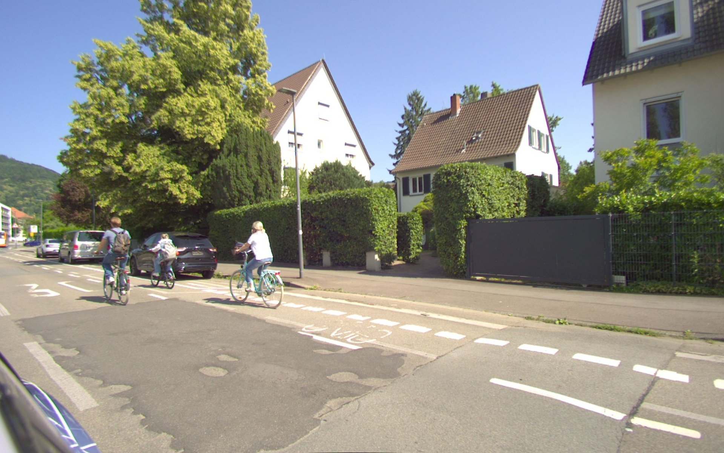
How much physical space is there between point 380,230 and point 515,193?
4586 mm

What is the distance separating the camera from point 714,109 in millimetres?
10757

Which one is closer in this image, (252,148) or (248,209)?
(248,209)

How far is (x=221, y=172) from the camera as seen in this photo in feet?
63.5

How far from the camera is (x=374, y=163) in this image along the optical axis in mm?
35961

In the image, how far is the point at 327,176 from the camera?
2485 centimetres

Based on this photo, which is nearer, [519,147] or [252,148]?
[252,148]

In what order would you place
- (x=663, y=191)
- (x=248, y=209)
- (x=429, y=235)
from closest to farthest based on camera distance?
(x=663, y=191)
(x=248, y=209)
(x=429, y=235)

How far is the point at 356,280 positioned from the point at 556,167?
2497 centimetres

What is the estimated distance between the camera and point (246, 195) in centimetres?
1962

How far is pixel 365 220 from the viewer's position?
12815mm

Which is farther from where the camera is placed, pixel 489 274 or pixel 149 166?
pixel 149 166

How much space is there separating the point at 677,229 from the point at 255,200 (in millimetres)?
17125

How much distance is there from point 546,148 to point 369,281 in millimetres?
22464

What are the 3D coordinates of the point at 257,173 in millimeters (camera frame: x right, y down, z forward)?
(-5230, -2681, 19890)

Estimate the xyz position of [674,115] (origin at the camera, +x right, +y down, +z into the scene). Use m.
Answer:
(11.88, -3.97, 14.06)

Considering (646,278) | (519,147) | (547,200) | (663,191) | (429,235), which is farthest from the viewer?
(519,147)

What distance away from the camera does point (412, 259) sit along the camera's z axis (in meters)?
15.1

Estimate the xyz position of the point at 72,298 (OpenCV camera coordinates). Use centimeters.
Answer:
(-667, 167, 885)

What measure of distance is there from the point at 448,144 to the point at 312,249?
16.1m

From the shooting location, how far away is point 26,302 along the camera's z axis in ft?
27.4

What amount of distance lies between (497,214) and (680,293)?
16.1 ft

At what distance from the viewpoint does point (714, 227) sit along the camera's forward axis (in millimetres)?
7445
